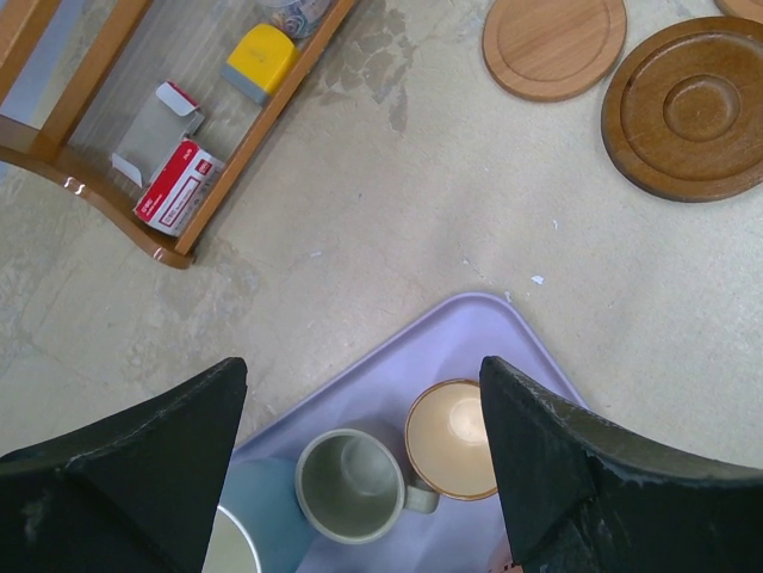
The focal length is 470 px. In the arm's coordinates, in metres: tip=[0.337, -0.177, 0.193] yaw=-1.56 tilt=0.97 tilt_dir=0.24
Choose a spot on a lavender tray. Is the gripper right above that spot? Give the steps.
Lavender tray: pixel (477, 336)
Where the gripper would land: (450, 354)
Offset right in the image: about 0.018 m
Offset up in the image: about 0.012 m
Image right, in the arm's axes = (cos(yaw), sin(yaw)) = (cos(-1.56), sin(-1.56)) = (0.011, -1.000)
Image up, in the arm's axes = (-sin(yaw), cos(yaw)) = (1.000, 0.011)
Move = offset right * image right + offset up * image up = 0.018 * (0.011, -1.000) + 0.012 * (1.000, 0.011) = (0.012, -0.018) m
Target = tip + move = (0.337, -0.177) + (0.012, -0.018) = (0.349, -0.195) m
Distance to move = sqrt(0.012^2 + (-0.018)^2) = 0.022 m
Lined up (within 0.02 m)? 0.022 >= 0.02, so no
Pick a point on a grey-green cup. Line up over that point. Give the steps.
Grey-green cup: pixel (348, 485)
Where the gripper would land: (450, 354)
Offset right in the image: about -0.069 m
Offset up in the image: about -0.088 m
Image right, in the arm's axes = (cos(yaw), sin(yaw)) = (cos(-1.56), sin(-1.56)) = (0.011, -1.000)
Image up, in the arm's axes = (-sin(yaw), cos(yaw)) = (1.000, 0.011)
Move = offset right * image right + offset up * image up = -0.069 * (0.011, -1.000) + (-0.088) * (1.000, 0.011) = (-0.089, 0.068) m
Target = tip + move = (0.337, -0.177) + (-0.089, 0.068) = (0.248, -0.109) m
Distance to move = sqrt((-0.089)^2 + 0.068^2) = 0.112 m
Lined up already (within 0.02 m)? 0.112 >= 0.02, so no
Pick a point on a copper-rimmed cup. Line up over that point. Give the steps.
Copper-rimmed cup: pixel (453, 438)
Where the gripper would land: (450, 354)
Offset right in the image: about 0.003 m
Offset up in the image: about -0.052 m
Image right, in the arm's axes = (cos(yaw), sin(yaw)) = (cos(-1.56), sin(-1.56)) = (0.011, -1.000)
Image up, in the arm's axes = (-sin(yaw), cos(yaw)) = (1.000, 0.011)
Move = offset right * image right + offset up * image up = 0.003 * (0.011, -1.000) + (-0.052) * (1.000, 0.011) = (-0.052, -0.004) m
Target = tip + move = (0.337, -0.177) + (-0.052, -0.004) = (0.285, -0.181) m
Distance to move = sqrt((-0.052)^2 + (-0.004)^2) = 0.052 m
Lined up already (within 0.02 m)? 0.052 >= 0.02, so no
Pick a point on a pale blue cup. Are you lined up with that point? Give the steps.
Pale blue cup: pixel (240, 538)
Where the gripper would land: (450, 354)
Offset right in the image: about -0.089 m
Offset up in the image: about -0.090 m
Image right, in the arm's axes = (cos(yaw), sin(yaw)) = (cos(-1.56), sin(-1.56)) = (0.011, -1.000)
Image up, in the arm's axes = (-sin(yaw), cos(yaw)) = (1.000, 0.011)
Move = offset right * image right + offset up * image up = -0.089 * (0.011, -1.000) + (-0.090) * (1.000, 0.011) = (-0.091, 0.088) m
Target = tip + move = (0.337, -0.177) + (-0.091, 0.088) = (0.246, -0.089) m
Distance to move = sqrt((-0.091)^2 + 0.088^2) = 0.127 m
Lined up (within 0.02 m)? 0.127 >= 0.02, so no
